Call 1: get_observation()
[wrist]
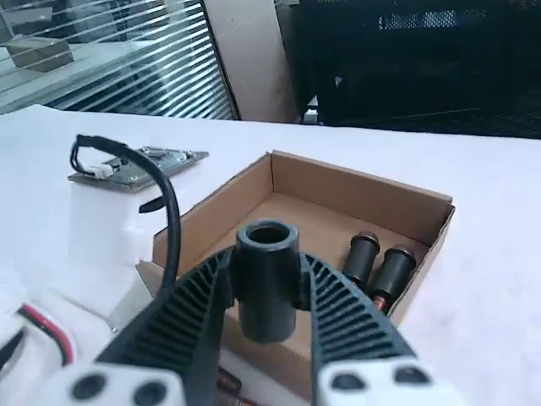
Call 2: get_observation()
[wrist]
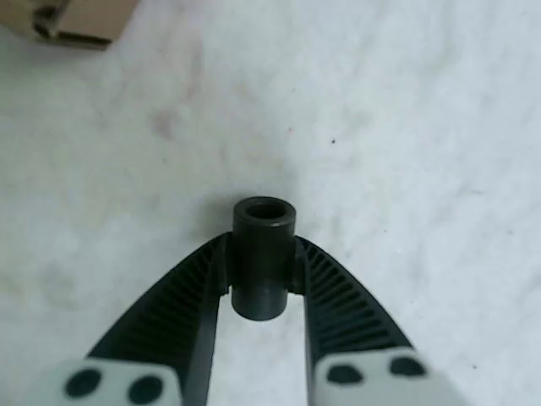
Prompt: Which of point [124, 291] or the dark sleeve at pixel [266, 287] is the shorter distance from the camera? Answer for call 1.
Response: The dark sleeve at pixel [266, 287].

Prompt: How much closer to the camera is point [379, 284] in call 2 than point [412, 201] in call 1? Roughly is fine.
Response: 15 cm.

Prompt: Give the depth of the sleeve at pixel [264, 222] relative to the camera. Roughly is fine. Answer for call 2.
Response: About 11 cm.

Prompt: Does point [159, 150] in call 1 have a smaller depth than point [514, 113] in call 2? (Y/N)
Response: N.

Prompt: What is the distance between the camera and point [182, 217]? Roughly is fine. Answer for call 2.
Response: About 12 cm.

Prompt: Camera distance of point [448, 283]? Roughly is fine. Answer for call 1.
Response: About 27 cm.

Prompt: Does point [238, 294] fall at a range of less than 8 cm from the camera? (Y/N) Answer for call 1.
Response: N.

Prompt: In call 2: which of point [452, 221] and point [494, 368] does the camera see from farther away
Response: Point [494, 368].

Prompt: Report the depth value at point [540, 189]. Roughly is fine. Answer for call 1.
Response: About 33 cm.

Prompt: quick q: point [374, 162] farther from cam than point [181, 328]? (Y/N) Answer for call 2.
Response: Y.

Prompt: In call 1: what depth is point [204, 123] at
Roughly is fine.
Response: About 59 cm.

